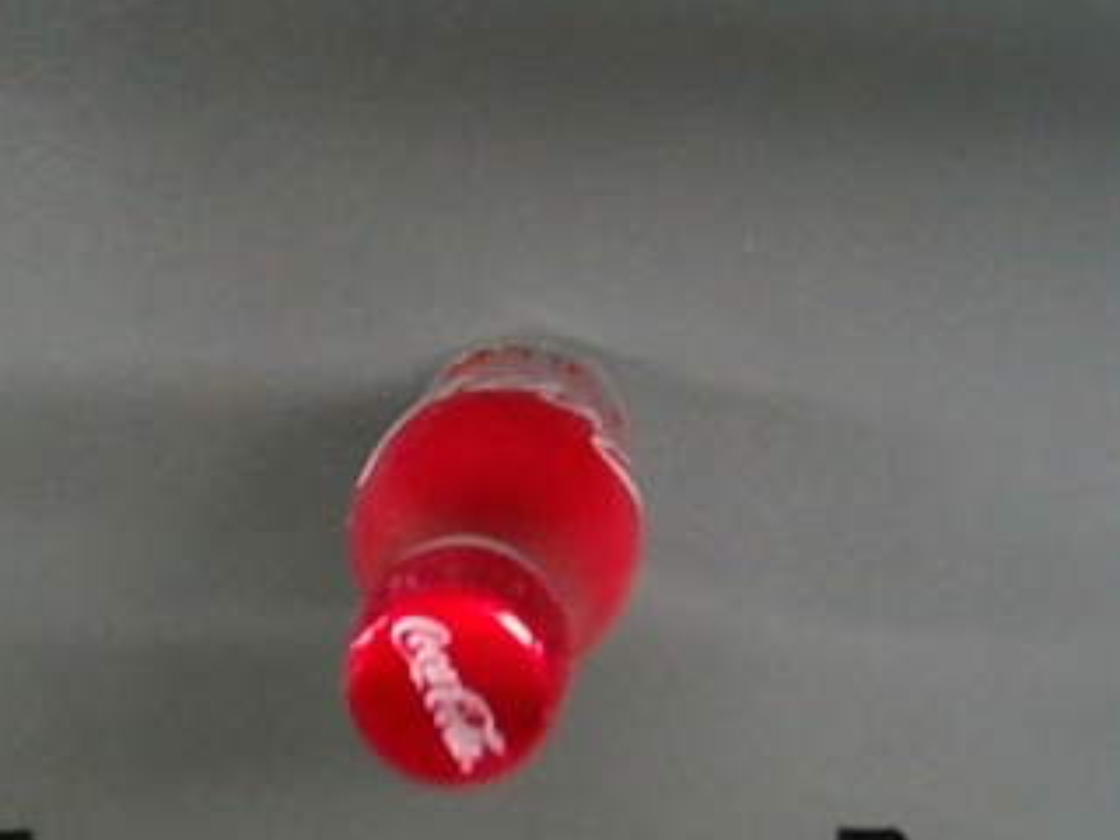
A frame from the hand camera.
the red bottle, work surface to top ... 18 cm.
